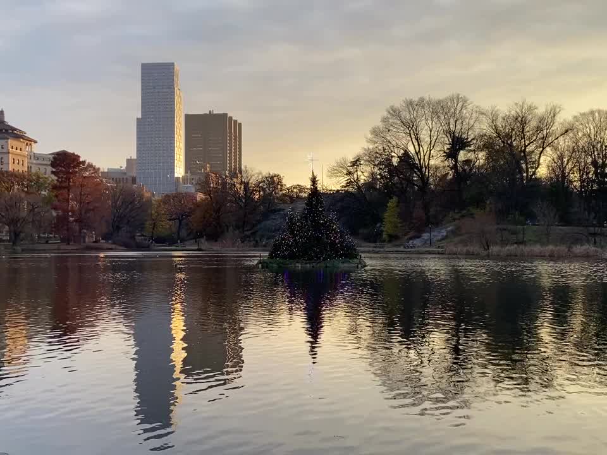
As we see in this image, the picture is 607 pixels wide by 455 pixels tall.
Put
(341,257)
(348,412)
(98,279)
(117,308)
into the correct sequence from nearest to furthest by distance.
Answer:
(348,412) → (117,308) → (98,279) → (341,257)

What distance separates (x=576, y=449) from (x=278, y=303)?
1637cm

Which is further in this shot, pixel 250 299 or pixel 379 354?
pixel 250 299

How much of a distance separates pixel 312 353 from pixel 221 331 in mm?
3884

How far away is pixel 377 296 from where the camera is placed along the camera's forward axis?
25.3 metres

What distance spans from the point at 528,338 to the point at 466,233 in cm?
6099

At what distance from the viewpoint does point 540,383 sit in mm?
11278

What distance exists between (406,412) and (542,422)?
205cm

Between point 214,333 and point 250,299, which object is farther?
point 250,299

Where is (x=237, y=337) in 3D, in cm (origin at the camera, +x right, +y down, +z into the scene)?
(-176, 293, 1627)

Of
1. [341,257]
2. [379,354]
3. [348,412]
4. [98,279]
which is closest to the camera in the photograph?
[348,412]

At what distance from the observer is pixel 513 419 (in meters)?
9.19

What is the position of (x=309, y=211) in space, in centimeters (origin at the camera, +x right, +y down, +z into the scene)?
(45, -118, 4442)

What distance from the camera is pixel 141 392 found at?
11041 millimetres

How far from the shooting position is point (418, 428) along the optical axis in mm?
8862

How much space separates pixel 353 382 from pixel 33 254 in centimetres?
6968

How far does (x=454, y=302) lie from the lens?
23.1 metres

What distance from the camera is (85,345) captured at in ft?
50.2

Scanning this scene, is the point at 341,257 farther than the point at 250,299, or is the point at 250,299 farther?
the point at 341,257

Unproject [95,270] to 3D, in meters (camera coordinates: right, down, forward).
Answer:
(-14.42, 3.00, 42.54)

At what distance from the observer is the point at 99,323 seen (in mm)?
18656

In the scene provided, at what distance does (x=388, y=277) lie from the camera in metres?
35.2

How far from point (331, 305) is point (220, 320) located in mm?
5167
